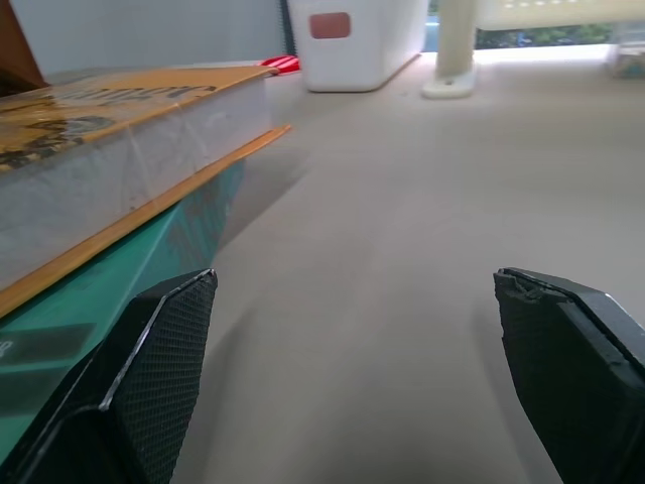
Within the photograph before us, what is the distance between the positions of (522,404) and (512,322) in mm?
17

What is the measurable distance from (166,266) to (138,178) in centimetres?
2.9

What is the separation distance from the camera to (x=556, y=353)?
0.072m

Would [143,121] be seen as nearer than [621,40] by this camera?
Yes

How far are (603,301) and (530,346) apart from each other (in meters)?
0.016

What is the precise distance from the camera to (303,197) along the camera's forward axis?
0.638 feet

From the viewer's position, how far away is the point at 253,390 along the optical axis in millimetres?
102

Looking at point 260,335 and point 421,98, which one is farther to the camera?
point 421,98

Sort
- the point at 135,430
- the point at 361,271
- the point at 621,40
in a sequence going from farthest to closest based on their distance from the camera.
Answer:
1. the point at 621,40
2. the point at 361,271
3. the point at 135,430

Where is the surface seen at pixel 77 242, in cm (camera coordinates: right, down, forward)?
(-6.6, 0.0, 10.7)

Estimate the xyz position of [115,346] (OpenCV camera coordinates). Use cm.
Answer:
(-3.3, 1.7, 6.4)

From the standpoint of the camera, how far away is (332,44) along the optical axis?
0.355 metres

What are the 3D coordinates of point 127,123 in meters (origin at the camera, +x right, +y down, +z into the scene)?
(-0.057, -0.036, 0.118)

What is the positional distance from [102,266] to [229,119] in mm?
79

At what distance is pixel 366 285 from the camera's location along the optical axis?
0.433 ft

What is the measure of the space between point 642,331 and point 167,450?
0.082m

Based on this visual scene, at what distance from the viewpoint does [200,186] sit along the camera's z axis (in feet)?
0.458

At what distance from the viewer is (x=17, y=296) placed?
95mm

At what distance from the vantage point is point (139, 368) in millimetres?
63

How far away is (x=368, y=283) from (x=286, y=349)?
3.6cm

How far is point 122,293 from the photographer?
9.5cm

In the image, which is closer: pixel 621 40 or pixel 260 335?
pixel 260 335

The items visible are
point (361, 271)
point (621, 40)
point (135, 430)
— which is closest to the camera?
point (135, 430)
